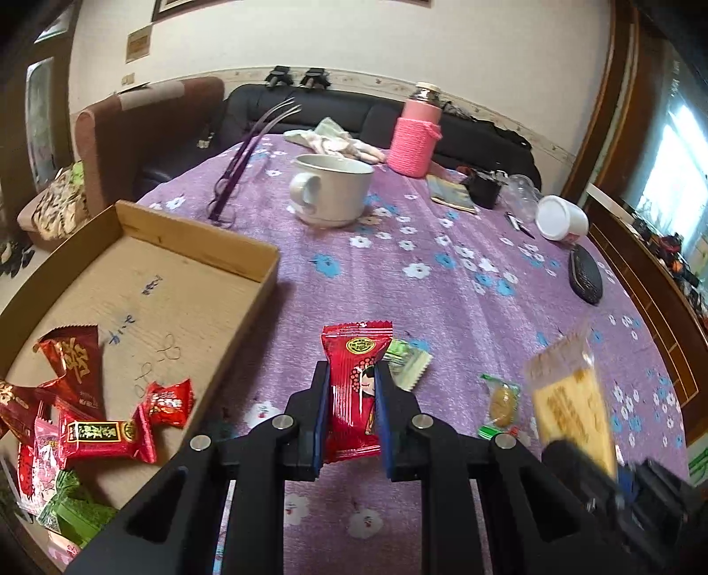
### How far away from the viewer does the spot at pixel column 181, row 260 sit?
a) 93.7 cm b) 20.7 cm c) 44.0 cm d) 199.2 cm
b

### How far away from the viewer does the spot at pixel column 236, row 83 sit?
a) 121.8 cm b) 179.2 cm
a

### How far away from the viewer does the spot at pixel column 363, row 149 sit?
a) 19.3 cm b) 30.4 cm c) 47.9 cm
c

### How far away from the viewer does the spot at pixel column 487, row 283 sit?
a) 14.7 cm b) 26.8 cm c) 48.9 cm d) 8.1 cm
b

